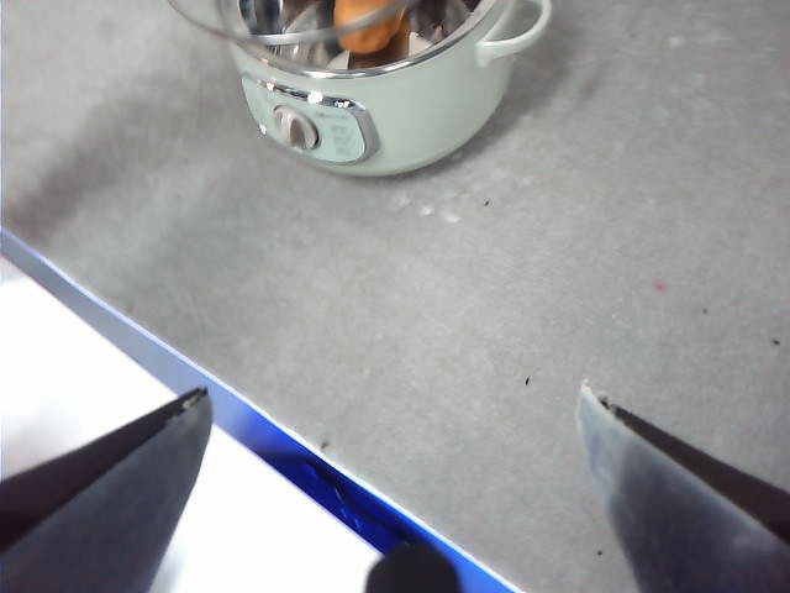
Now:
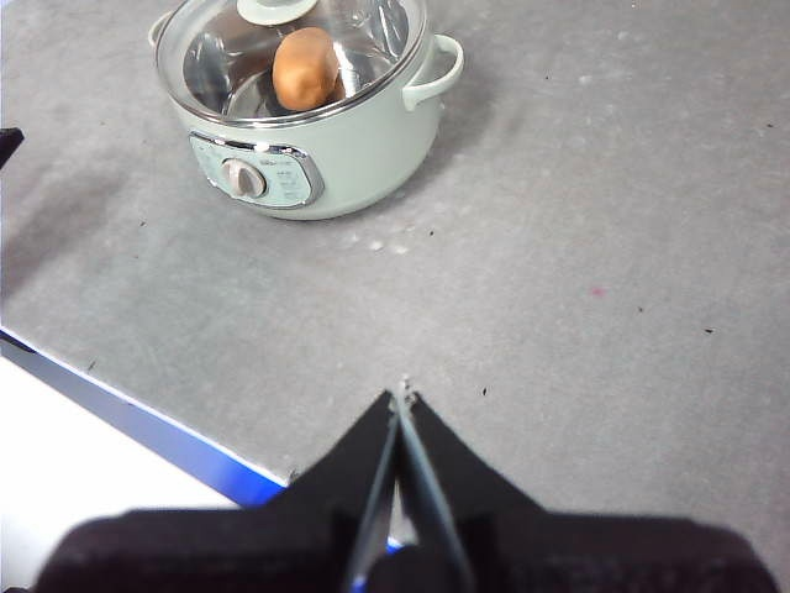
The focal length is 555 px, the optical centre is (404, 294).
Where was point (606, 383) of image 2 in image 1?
[658, 387]
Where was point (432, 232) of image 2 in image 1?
[488, 202]
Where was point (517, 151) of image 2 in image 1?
[590, 118]
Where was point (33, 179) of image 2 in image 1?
[76, 101]
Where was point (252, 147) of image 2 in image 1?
[306, 96]
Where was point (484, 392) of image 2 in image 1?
[527, 381]
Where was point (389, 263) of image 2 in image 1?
[438, 232]
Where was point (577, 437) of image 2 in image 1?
hidden
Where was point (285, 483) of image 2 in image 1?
[317, 451]
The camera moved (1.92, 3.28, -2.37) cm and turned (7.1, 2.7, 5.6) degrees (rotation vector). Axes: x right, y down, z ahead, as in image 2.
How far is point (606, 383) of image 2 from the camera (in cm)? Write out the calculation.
Same point in image 1: (658, 387)
Lens distortion: small
Corrected for the turn = (658, 387) rotated by (-7.1, -2.7, -5.6) degrees = (644, 432)
Parallax in y = 432 - 383 = 49 px
Pixels from centre = 432 - 294 = 138 px
Depth = (focal length * move down - pixels from centre * move ahead) / parallax = (555 * 3.28 - 138 * (-2.37)) / 49 = (1820.4 - (-327.06)) / 49 = 2147.46 / 49 = 43.8 cm
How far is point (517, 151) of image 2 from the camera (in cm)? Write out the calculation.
Same point in image 1: (590, 118)
Lens distortion: small
Corrected for the turn = (590, 118) rotated by (-7.1, -2.7, -5.6) degrees = (542, 178)
Parallax in y = 178 - 151 = 27 px
Pixels from centre = 178 - 294 = -116 px
Depth = (focal length * move down - pixels from centre * move ahead) / parallax = (555 * 3.28 - (-116) * (-2.37)) / 27 = (1820.4 - 274.92) / 27 = 1545.48 / 27 = 57.2 cm
